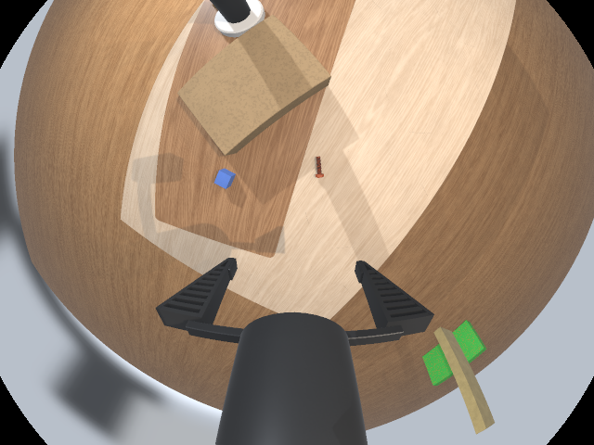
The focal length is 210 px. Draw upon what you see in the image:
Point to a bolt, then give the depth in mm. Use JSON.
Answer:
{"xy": [318, 169], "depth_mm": 334}

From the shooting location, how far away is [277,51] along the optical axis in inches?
8.83

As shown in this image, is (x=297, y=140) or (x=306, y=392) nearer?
(x=306, y=392)

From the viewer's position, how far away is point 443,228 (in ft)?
3.345

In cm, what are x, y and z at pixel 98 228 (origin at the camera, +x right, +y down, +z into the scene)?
(-165.5, 5.0, 117.8)

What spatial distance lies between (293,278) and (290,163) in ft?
0.777

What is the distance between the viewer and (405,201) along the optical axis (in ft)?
1.162

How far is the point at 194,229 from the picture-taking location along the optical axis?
401mm

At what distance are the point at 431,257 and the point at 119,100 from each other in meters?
2.210

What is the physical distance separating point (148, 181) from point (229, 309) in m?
1.214

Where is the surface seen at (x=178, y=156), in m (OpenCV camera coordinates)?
(-0.228, -0.128, 0.343)

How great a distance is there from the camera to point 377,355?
150.5 centimetres

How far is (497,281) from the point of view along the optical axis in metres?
1.163

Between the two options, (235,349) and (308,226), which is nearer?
(308,226)

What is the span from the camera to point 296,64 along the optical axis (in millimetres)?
232

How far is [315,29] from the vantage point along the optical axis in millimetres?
245

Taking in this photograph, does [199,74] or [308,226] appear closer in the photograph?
[199,74]

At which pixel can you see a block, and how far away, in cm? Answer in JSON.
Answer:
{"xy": [225, 178], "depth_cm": 33.2}

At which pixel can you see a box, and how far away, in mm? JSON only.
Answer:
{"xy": [252, 84], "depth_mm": 246}

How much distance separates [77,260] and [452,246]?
3504mm
